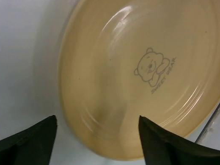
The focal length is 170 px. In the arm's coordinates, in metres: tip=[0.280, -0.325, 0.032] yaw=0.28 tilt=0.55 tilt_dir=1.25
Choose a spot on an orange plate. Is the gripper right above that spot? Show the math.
Orange plate: pixel (145, 74)
Where the gripper would land: (92, 112)
Error right in the image ≈ 0.060 m
Error up in the image ≈ 0.032 m
Image right, in the arm's axes = (cos(yaw), sin(yaw)) = (cos(0.28), sin(0.28)) = (0.961, 0.276)
Image up, in the arm's axes = (-sin(yaw), cos(yaw)) = (-0.276, 0.961)
Move = error right × image right + error up × image up = 0.060 × (0.961, 0.276) + 0.032 × (-0.276, 0.961) = (0.049, 0.047) m
Goal = tip + move = (0.280, -0.325) + (0.049, 0.047) = (0.329, -0.278) m
Distance to move = √(0.049² + 0.047²) = 0.068 m
Lined up (within 0.02 m)? 0.068 ≥ 0.02, so no
